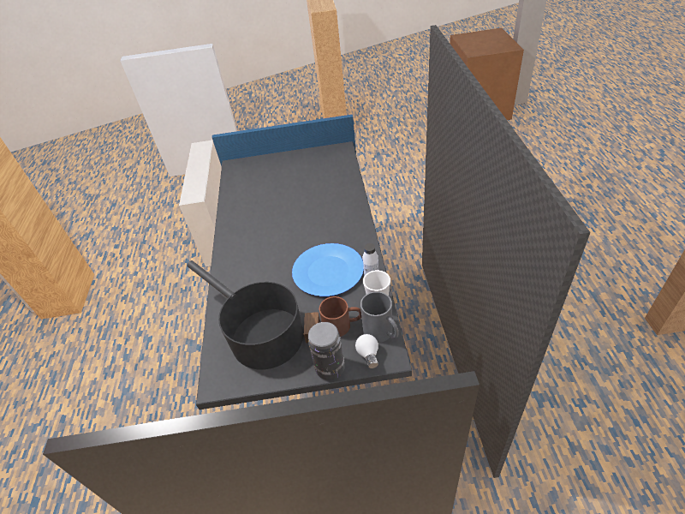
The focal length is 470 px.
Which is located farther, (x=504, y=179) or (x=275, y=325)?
(x=275, y=325)

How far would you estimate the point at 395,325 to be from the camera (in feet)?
3.78

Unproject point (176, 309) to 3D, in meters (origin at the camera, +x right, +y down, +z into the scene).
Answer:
(-0.860, 0.273, 2.456)

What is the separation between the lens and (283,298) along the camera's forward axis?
4.200 feet

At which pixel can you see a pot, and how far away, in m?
(258, 321), 1.306 m

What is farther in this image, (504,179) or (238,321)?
(238,321)

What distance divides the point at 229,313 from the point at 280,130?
882mm

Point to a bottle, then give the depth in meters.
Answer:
[370, 259], 1.304 meters

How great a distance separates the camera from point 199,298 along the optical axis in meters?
2.50

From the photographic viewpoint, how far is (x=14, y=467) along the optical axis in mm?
1937

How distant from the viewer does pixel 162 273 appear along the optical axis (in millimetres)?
2655

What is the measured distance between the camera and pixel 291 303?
1.27 m

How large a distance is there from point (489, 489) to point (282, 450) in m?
1.34

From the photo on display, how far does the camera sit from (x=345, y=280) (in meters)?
1.38

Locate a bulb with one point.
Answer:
(367, 349)

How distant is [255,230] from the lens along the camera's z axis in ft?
5.21

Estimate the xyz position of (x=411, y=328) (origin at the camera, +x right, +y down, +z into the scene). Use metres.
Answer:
(0.326, 0.338, 2.235)

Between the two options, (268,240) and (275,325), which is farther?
(268,240)

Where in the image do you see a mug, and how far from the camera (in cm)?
[380, 322], 116.6 cm

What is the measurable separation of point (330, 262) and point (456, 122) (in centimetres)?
61.0

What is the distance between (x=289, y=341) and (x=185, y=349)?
1.29 m
